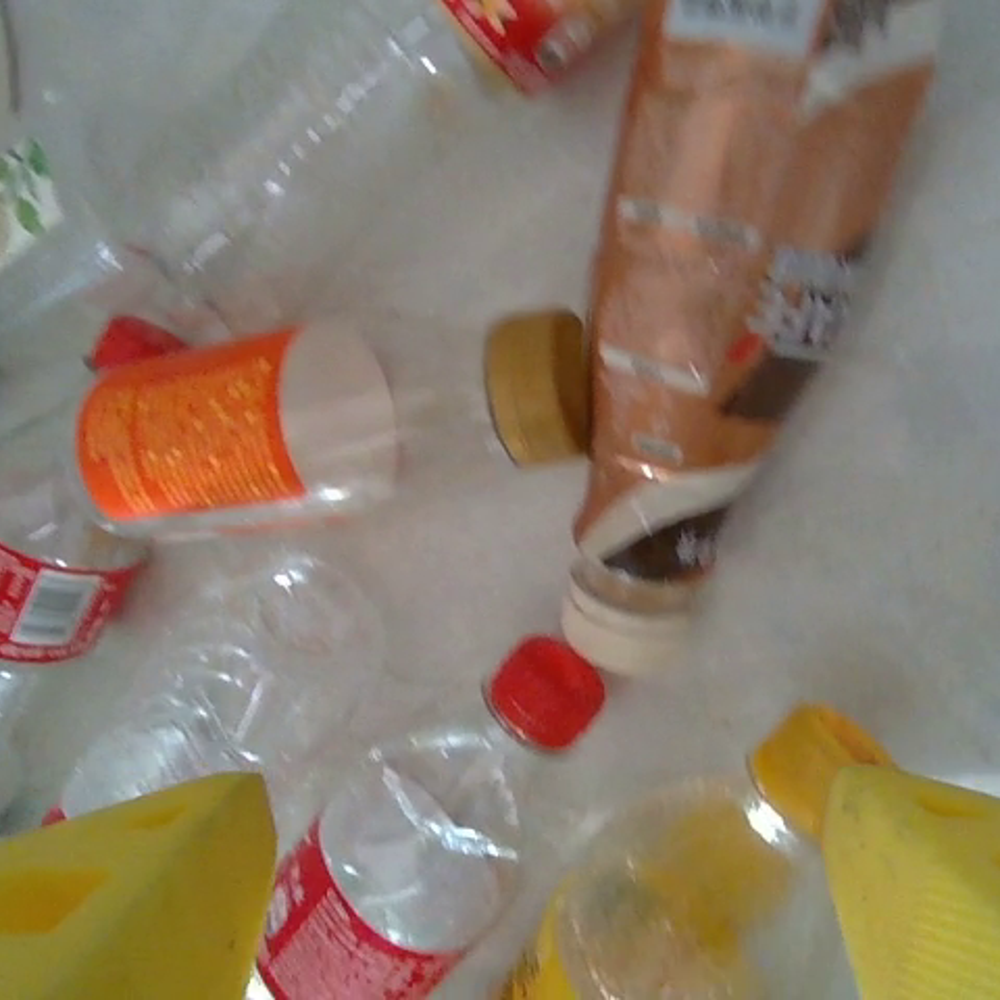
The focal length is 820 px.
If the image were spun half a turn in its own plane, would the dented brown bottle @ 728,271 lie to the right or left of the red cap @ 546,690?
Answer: left
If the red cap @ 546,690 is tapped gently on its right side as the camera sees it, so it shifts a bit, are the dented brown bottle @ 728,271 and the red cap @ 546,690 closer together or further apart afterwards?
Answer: further apart
